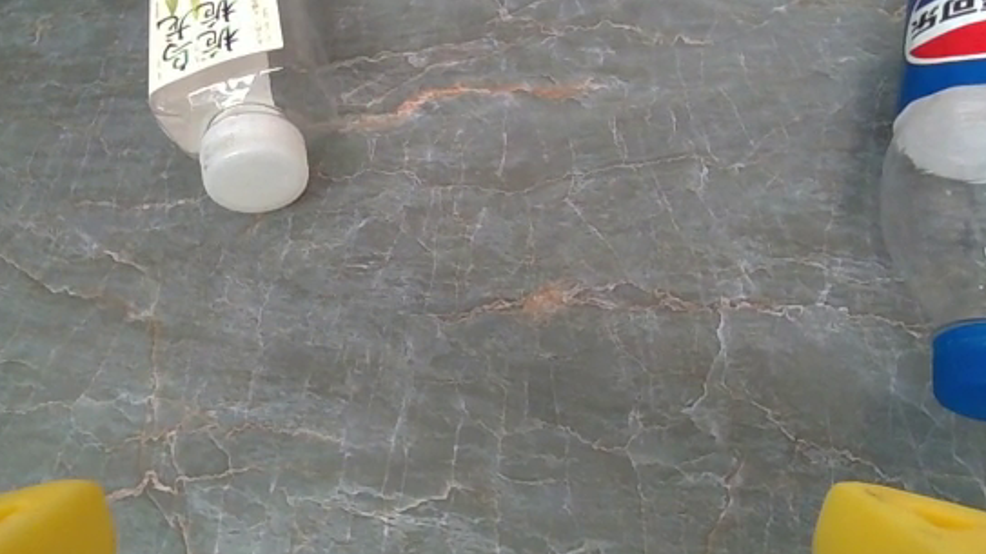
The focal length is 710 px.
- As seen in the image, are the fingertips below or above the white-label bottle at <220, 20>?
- below
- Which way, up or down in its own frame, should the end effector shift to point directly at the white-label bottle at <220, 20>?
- up
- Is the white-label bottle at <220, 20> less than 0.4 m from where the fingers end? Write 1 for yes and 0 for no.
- 1
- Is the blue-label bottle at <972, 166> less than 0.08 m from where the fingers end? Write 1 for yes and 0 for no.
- 0
